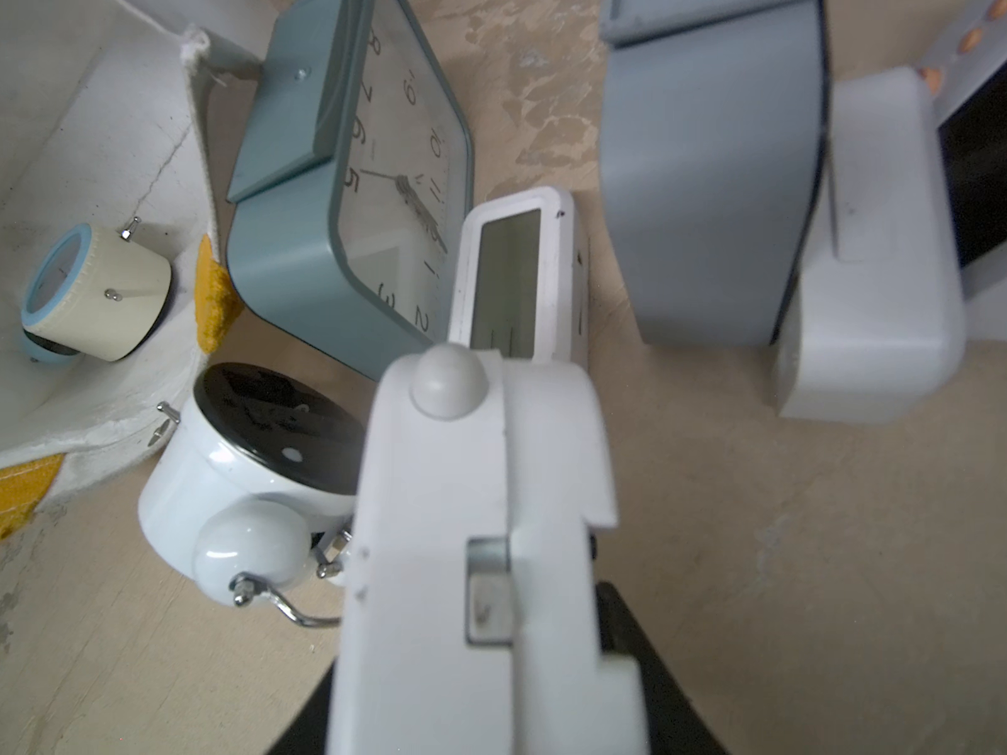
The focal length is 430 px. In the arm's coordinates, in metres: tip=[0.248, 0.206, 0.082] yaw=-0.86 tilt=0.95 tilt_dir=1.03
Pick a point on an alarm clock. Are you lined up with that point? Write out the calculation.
Alarm clock: at (352, 171)
Going straight down, the gripper lands at: (575, 601)
Offset right in the picture ≈ -0.046 m
Offset up in the picture ≈ 0.124 m
Picture right, in the arm's axes = (cos(yaw), sin(yaw)) = (cos(-0.86), sin(-0.86)) = (0.652, -0.758)
Picture up, in the arm's axes = (-sin(yaw), cos(yaw)) = (0.758, 0.652)
Move = offset right · picture right + offset up · picture up = -0.046 · (0.652, -0.758) + 0.124 · (0.758, 0.652) = (0.064, 0.116) m
New position = tip + move = (0.248, 0.206) + (0.064, 0.116) = (0.312, 0.322) m
Distance to move = √(0.064² + 0.116²) = 0.132 m
Lined up (within 0.02 m)? 0.132 ≥ 0.02, so no
